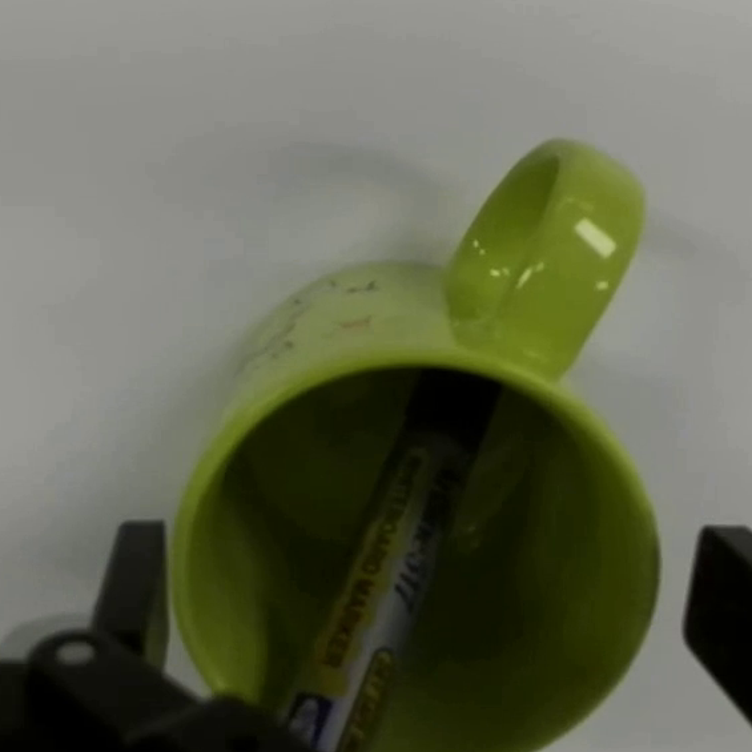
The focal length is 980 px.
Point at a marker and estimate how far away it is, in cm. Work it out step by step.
Position in the image: (397, 561)
Edges: (358, 552), (430, 581)
Apparent span = √((430 − 358)² + (581 − 552)²) = 78 px
True span ≈ 1.6 cm
Depth = focal length × true span ÷ apparent span = 980 × 1.6 ÷ 78 = 20.1 cm
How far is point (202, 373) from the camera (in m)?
0.27
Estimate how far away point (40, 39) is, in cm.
23.8
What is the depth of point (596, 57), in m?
0.23
